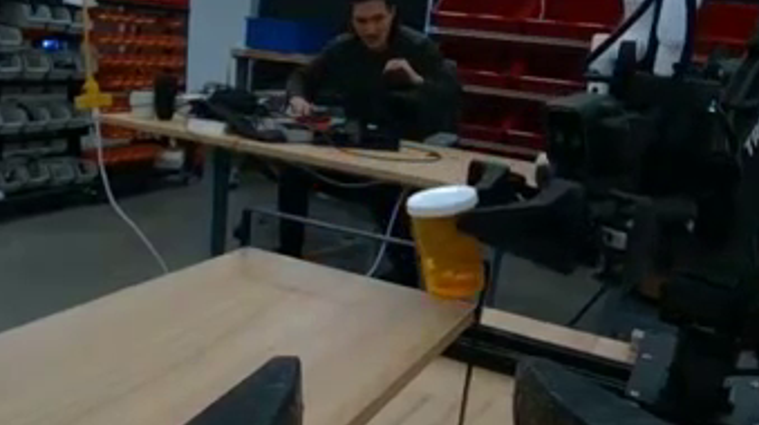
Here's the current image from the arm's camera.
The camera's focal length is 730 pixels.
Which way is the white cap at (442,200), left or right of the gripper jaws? right
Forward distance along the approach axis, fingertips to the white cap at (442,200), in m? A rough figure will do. 0.37 meters
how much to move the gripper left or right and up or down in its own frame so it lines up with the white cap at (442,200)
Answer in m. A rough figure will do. right: 0.05 meters, down: 0.06 meters
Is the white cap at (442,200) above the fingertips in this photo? yes
